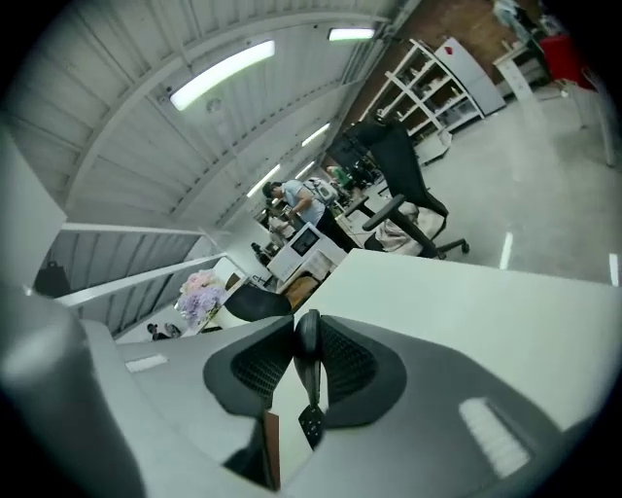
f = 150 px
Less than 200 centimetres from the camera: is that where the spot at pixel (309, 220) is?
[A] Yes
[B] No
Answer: A
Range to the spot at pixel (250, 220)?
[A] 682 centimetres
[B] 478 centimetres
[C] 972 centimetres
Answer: B
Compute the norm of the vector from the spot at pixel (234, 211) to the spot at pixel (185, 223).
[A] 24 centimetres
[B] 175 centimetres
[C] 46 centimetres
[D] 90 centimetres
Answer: B
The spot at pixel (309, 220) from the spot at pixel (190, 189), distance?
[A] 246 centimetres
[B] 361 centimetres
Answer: A
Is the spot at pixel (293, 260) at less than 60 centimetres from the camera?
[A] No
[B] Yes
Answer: A
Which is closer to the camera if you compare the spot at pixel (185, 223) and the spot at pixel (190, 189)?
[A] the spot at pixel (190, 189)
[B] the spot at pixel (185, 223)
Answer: A
